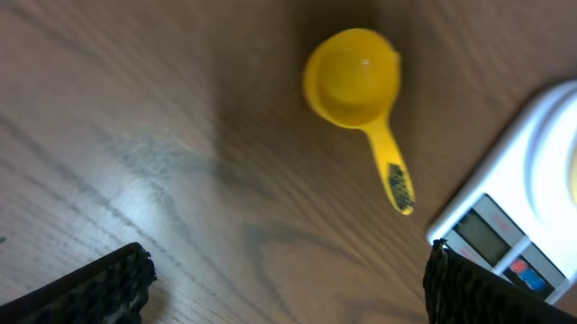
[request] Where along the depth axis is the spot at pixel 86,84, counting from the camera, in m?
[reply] It's about 0.185 m away.
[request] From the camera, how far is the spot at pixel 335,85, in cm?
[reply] That's 21.7 cm.
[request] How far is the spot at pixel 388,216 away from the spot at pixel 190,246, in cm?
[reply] approx 15.9 cm
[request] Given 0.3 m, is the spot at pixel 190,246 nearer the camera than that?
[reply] yes
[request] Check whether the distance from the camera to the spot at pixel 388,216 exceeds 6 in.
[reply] yes
